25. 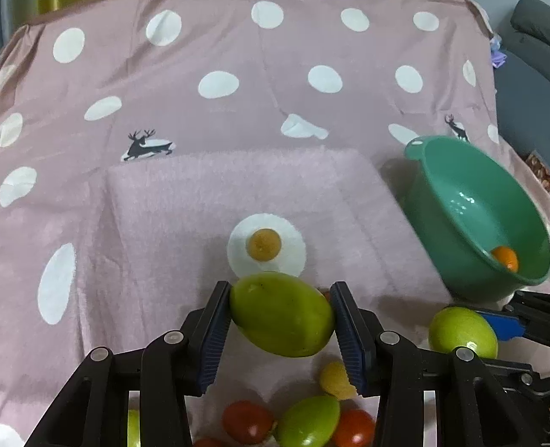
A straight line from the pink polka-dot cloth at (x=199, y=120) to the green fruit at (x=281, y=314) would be 12.4 inches long.
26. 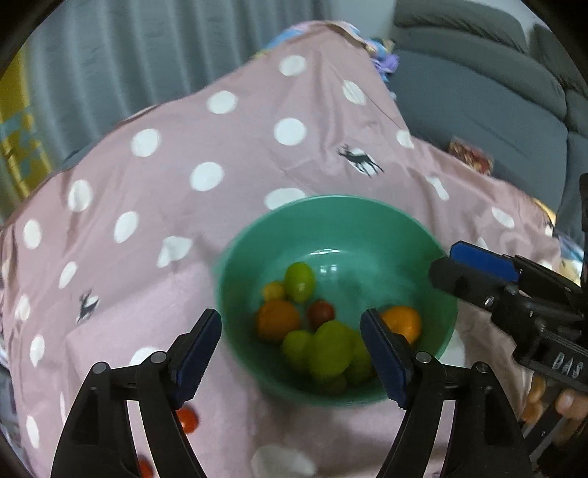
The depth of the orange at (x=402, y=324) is 6.8 inches.
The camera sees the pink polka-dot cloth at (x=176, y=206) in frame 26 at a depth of 15.2 inches.
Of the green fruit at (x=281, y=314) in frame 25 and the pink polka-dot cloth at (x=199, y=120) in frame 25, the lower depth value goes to the green fruit.
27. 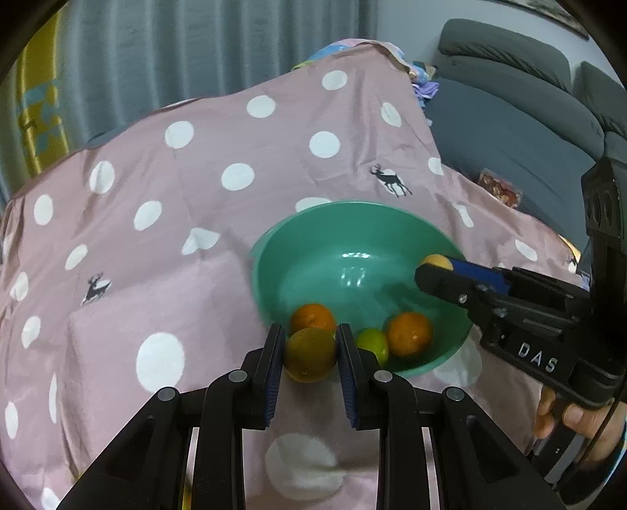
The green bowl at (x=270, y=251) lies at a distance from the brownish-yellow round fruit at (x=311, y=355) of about 5.7 inches.
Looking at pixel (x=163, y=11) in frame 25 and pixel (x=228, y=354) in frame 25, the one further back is pixel (x=163, y=11) in frame 25.
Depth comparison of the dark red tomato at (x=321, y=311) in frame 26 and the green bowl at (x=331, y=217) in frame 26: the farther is the green bowl.
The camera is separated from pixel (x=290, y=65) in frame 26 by 16.3 inches.
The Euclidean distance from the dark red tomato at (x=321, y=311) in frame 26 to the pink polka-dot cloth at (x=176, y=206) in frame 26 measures 13.2 inches.
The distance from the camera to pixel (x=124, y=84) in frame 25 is 14.2 inches.
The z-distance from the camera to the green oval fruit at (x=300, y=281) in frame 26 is 9.1 inches.
